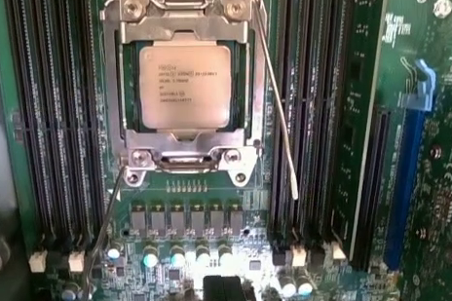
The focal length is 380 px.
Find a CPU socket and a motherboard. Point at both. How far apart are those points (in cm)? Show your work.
CPU socket: pixel (186, 61), depth: about 17.7 cm
Motherboard: pixel (268, 108), depth: about 19.0 cm
Offset across the image: about 4.5 cm
Depth offset = 19.0 - 17.7 = 1.3 cm
Straight-line distance = sqrt(offset across the image^2 + depth offset^2) = sqrt(4.5^2 + 1.3^2) = 4.7 cm
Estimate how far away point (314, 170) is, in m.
0.20
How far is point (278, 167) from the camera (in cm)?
19.9
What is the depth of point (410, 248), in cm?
19.8
